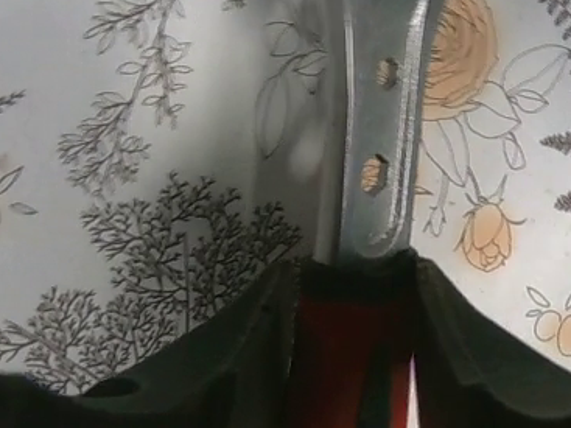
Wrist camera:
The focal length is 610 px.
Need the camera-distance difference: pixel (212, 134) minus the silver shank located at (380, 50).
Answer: About 1.4 in.
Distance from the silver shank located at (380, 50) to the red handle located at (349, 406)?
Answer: About 2.7 in.
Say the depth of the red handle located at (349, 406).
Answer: About 4.8 in.
